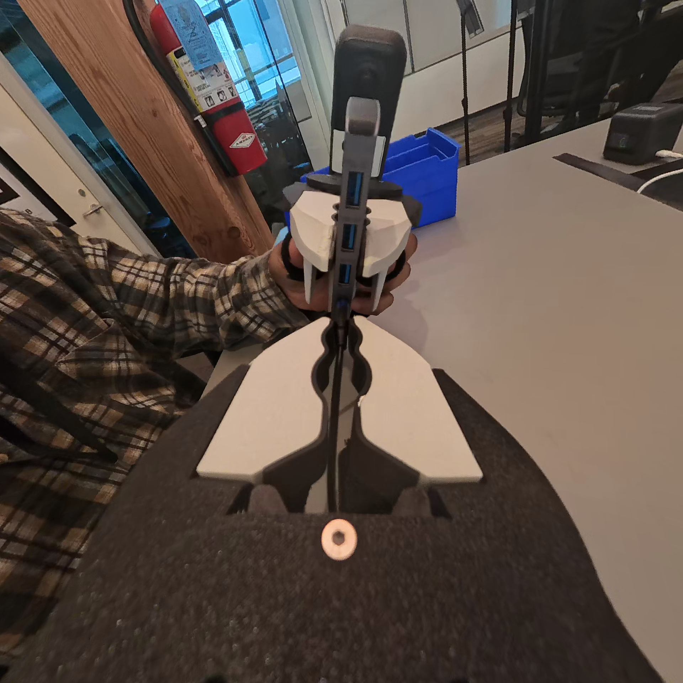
pixel (198, 40) vs pixel (86, 281) nearer: pixel (86, 281)
pixel (591, 162) camera range: 18.3 inches
pixel (42, 268) z-depth: 12.0 inches
